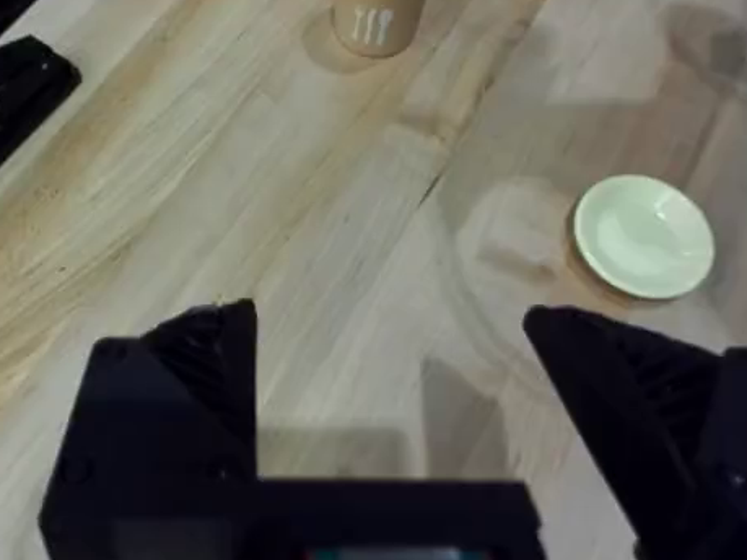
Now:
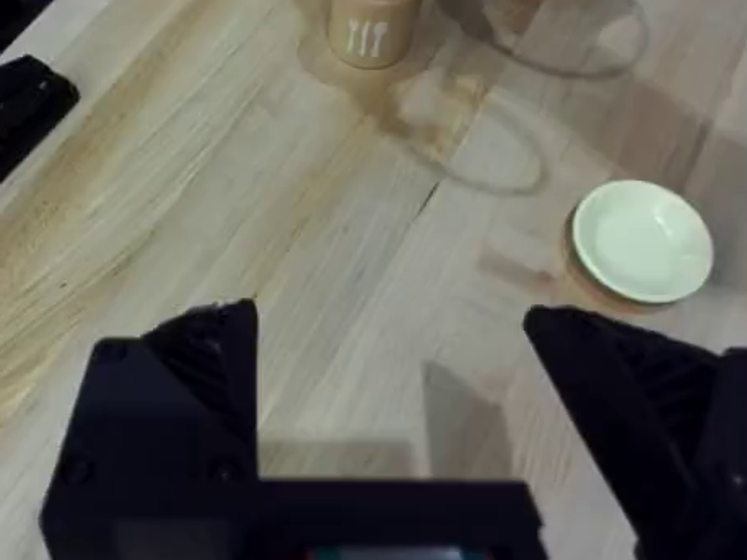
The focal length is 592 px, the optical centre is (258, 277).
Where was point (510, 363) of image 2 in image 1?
[507, 356]
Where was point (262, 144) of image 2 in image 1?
[265, 131]
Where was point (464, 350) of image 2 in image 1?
[462, 342]
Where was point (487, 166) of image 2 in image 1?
[490, 158]
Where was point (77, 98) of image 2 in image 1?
[79, 81]
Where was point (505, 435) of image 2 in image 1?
[501, 427]
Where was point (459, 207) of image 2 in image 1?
[461, 199]
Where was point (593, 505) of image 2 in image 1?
[586, 498]
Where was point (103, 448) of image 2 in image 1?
on the gripper
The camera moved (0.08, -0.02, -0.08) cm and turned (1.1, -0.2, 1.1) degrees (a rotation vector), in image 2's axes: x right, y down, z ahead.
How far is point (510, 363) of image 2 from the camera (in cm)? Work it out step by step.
Match in image 1: (507, 356)
Lens distortion: small
With the camera's turn undone = (507, 356) rotated by (-1.1, 0.2, -1.1) degrees = (512, 363)
Disparity in x = 512 - 510 = 2 px, too small to triangulate
Depth by eye ≈ 33.8 cm
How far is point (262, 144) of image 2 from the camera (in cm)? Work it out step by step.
Match in image 1: (265, 131)
Lens distortion: small
With the camera's turn undone = (265, 131) rotated by (-1.1, 0.2, -1.1) degrees = (264, 143)
Disparity in x = 264 - 262 = 2 px, too small to triangulate
Depth by eye ≈ 39.7 cm
